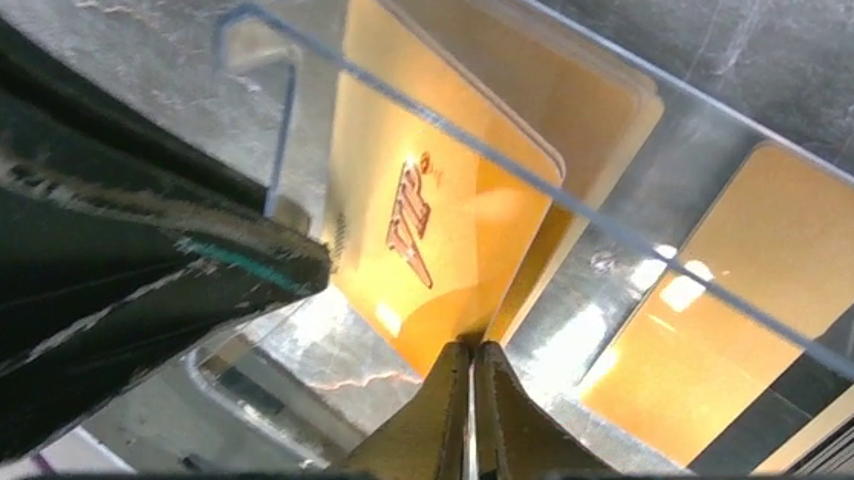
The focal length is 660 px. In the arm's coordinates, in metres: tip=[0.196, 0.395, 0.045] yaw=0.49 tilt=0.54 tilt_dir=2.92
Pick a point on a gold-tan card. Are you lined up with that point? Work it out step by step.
Gold-tan card: pixel (435, 219)
Spot straight below the gripper: (527, 282)
Gap right in the picture ≈ -0.013 m
Gap up in the picture ≈ 0.029 m
Picture right, in the arm's axes = (cos(yaw), sin(yaw)) = (cos(0.49), sin(0.49)) = (0.882, 0.471)
Picture up, in the arm's axes = (-sin(yaw), cos(yaw)) = (-0.471, 0.882)
Move = gap right · picture right + gap up · picture up = -0.013 · (0.882, 0.471) + 0.029 · (-0.471, 0.882) = (-0.025, 0.019) m
Target = tip + move = (0.196, 0.395) + (-0.025, 0.019) = (0.171, 0.414) m
Length of the move = √((-0.025)² + 0.019²) = 0.031 m
Lined up (within 0.02 m)? 0.031 ≥ 0.02, so no
